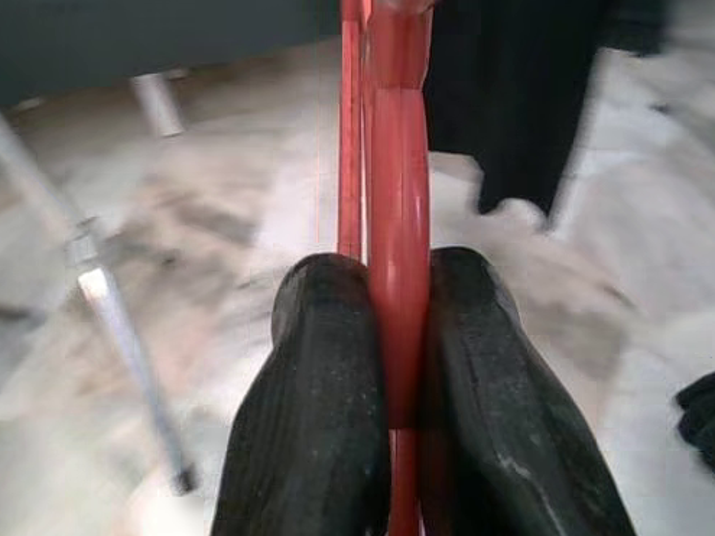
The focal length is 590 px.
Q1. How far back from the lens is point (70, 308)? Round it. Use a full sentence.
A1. The distance from the camera to point (70, 308) is 42in.

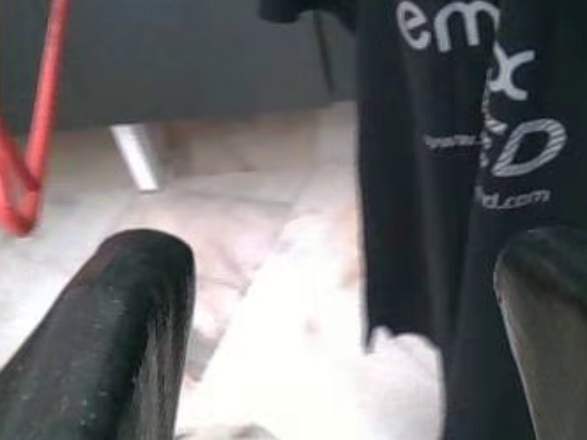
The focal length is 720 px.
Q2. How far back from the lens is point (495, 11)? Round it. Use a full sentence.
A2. The distance from the camera to point (495, 11) is 15in.

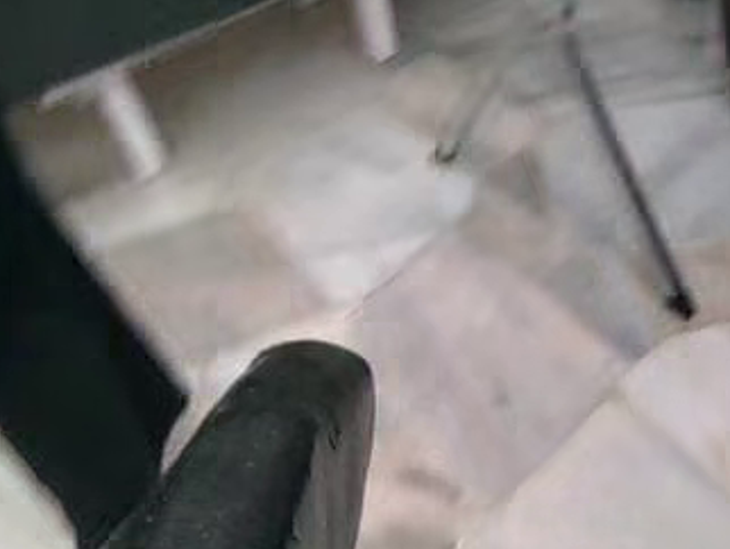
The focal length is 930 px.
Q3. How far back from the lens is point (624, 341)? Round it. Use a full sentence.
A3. The distance from the camera to point (624, 341) is 38in.

